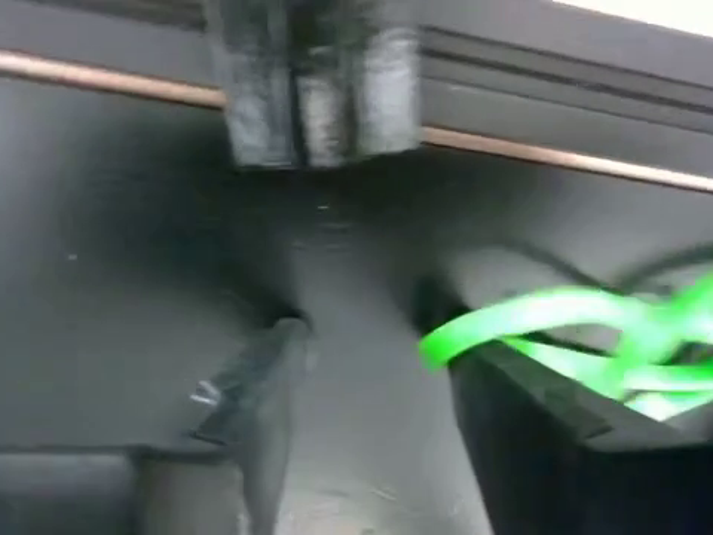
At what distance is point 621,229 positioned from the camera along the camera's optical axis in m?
0.110

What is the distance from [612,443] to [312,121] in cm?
6.7

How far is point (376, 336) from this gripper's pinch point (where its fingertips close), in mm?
7

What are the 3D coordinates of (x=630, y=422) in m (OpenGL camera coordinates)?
(0.036, -0.020, -0.064)

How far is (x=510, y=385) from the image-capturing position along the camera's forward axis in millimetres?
76

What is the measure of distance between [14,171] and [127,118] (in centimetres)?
2.6

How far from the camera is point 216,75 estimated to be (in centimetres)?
8.2

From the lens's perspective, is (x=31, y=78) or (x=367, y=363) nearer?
(x=31, y=78)

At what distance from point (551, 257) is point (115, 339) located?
10.6 cm

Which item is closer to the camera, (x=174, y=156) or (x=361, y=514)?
(x=174, y=156)

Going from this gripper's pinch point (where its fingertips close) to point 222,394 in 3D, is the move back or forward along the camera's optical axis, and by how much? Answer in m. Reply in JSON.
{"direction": "back", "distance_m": 0.040}

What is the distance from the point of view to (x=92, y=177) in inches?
3.73

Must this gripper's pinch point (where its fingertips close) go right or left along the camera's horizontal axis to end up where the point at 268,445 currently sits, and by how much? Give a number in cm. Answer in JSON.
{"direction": "left", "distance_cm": 2.0}

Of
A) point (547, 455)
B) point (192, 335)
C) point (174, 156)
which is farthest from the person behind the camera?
point (192, 335)

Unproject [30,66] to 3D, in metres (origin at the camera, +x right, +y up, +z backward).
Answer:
(-0.058, 0.036, -0.082)

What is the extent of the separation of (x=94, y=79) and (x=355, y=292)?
67mm

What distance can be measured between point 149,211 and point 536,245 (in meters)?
0.085

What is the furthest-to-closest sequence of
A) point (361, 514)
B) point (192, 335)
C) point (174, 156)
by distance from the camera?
point (361, 514) > point (192, 335) > point (174, 156)

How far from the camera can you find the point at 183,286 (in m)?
0.111

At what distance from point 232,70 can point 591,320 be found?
8.8 centimetres

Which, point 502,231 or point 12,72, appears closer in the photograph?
point 12,72

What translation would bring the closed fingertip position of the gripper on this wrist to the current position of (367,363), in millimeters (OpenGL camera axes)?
(-3, -6, -13)

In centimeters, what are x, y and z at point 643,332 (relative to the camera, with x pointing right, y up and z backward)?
(6.6, -1.5, -11.3)

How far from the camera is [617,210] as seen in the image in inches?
4.26

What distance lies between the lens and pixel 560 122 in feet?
0.308

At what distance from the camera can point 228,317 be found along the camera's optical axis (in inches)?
4.47

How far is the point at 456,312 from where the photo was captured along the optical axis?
4.53 inches
